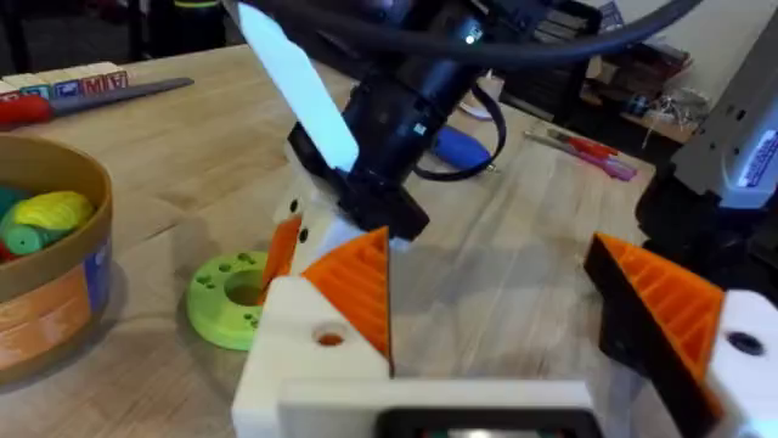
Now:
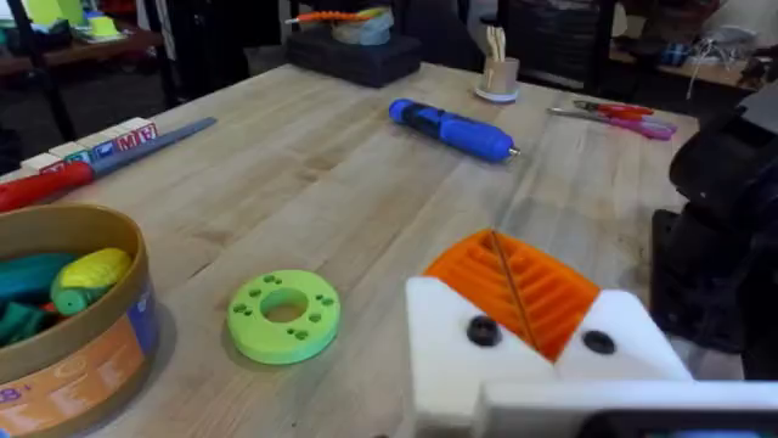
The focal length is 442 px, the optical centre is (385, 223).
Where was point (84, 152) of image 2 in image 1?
[44, 87]
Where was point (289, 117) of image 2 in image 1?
[271, 93]
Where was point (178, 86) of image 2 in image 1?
[145, 42]
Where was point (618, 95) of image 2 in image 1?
[583, 132]
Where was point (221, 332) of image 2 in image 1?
[179, 302]
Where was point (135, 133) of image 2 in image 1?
[104, 78]
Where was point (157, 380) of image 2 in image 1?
[100, 341]
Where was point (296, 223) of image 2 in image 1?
[267, 200]
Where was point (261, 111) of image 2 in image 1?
[242, 81]
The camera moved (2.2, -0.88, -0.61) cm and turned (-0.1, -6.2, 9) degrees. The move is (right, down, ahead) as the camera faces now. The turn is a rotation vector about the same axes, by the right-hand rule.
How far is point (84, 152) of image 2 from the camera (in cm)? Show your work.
In image 1: (44, 87)
Lens distortion: small
With the camera's turn undone = (44, 87) rotated by (0.1, 6.2, -9) degrees = (99, 144)
Shift in x = 99 - 84 = 15 px
Pixels from centre = 99 - 385 = -286 px
Depth = (focal length * move right - pixels from centre * move ahead) / shift = (442 * 2.2 - (-286) * (-0.61)) / 15 = (972.4 - 174.46) / 15 = 797.94 / 15 = 53.2 cm
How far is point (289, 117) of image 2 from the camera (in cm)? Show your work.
In image 1: (271, 93)
Lens distortion: small
With the camera's turn undone = (271, 93) rotated by (0.1, 6.2, -9) degrees = (302, 111)
Shift in x = 302 - 289 = 13 px
Pixels from centre = 302 - 385 = -83 px
Depth = (focal length * move right - pixels from centre * move ahead) / shift = (442 * 2.2 - (-83) * (-0.61)) / 13 = (972.4 - 50.63) / 13 = 921.77 / 13 = 70.9 cm
